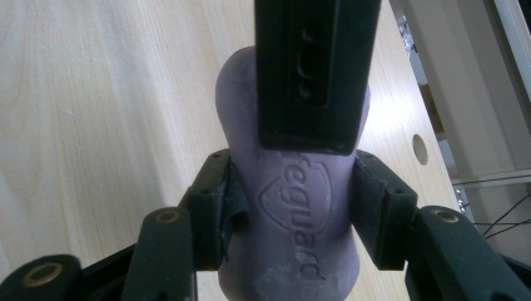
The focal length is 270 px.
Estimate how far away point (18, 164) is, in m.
0.126
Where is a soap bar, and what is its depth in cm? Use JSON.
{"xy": [292, 261], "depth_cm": 7.4}
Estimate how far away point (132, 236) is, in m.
0.148
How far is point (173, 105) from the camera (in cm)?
18.1
